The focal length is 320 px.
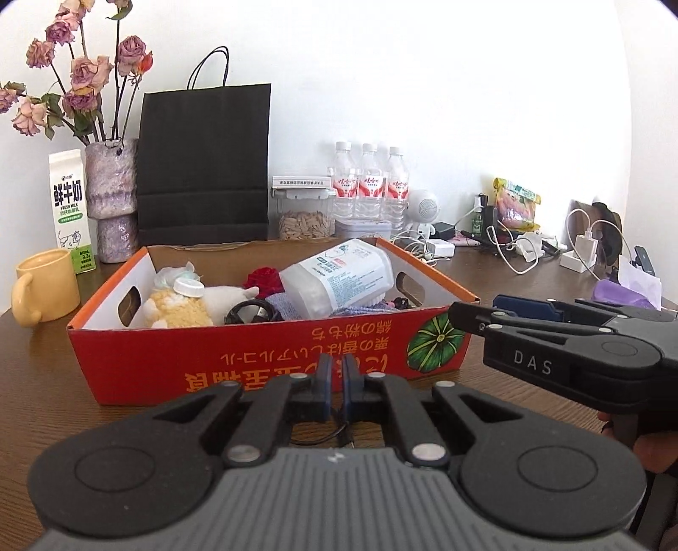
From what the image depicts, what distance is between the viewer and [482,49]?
2.127 feet

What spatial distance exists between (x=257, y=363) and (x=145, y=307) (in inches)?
5.04

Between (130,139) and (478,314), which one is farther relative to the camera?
(130,139)

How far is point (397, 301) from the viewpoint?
0.336 m

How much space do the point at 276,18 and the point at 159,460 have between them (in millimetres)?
791

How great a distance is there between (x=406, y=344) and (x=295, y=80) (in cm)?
61.9

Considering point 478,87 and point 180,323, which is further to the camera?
point 478,87

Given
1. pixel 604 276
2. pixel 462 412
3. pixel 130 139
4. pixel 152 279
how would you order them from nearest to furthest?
pixel 462 412
pixel 152 279
pixel 130 139
pixel 604 276

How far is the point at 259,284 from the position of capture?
367 millimetres

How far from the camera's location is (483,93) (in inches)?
27.51

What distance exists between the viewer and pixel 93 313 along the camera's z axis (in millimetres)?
197

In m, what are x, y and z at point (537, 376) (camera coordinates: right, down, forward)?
(0.085, 0.040, 0.111)

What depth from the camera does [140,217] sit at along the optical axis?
504 mm

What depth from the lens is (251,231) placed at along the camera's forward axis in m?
0.569

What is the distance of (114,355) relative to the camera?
0.169 meters

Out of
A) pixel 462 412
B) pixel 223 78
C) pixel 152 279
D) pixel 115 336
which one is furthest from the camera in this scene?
pixel 223 78

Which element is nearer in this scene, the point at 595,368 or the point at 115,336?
the point at 595,368

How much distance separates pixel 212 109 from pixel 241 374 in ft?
1.617

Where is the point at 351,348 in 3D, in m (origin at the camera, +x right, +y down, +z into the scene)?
(0.010, 0.047, 0.225)

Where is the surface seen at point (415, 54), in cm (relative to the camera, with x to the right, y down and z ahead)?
(19.5, -57.0, 62.2)

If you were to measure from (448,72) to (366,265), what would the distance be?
0.719m

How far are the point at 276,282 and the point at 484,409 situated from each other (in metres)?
0.318

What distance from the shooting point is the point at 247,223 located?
561 millimetres
